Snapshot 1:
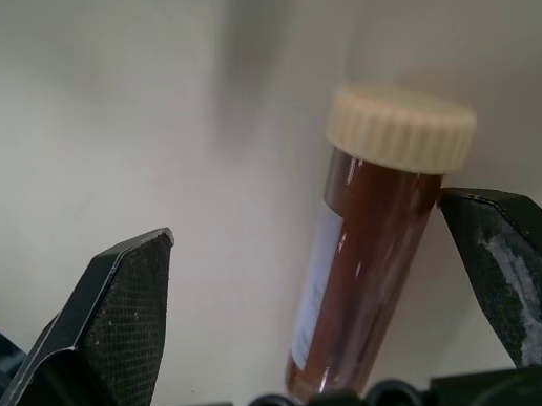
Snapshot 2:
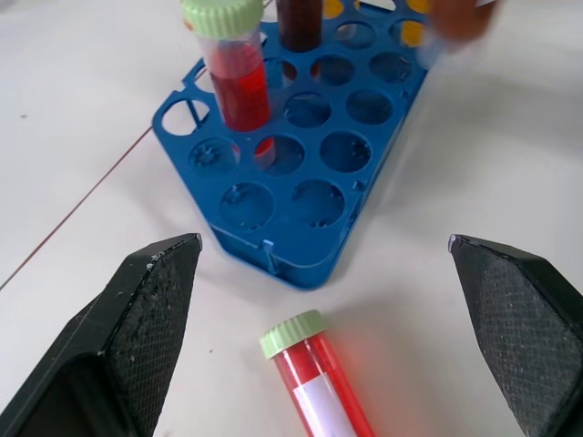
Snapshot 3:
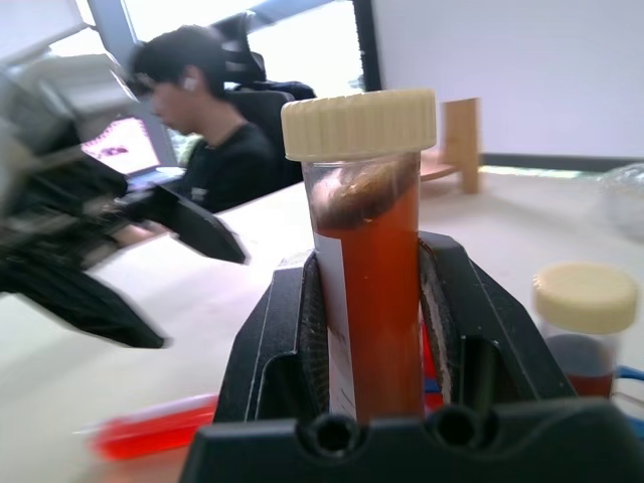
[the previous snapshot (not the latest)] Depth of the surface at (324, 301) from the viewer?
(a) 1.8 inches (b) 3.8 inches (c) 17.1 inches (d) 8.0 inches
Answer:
(d)
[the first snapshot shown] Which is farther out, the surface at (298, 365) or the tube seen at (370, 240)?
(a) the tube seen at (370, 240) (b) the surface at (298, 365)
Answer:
(b)
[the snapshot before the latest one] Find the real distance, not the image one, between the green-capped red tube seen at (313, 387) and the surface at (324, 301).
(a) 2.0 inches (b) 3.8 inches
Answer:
(a)
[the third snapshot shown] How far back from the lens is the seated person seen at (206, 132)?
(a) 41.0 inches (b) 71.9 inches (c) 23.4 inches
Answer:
(a)
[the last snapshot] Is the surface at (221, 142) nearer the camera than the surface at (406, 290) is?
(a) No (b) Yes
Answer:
(a)
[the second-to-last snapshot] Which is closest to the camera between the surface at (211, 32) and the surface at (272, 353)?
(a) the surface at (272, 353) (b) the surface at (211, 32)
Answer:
(b)
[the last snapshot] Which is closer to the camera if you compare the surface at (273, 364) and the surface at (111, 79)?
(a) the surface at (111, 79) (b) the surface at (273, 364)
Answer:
(b)
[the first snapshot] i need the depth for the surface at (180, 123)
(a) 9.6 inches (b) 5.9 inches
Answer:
(b)
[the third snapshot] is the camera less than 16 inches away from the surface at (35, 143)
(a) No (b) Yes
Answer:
(b)
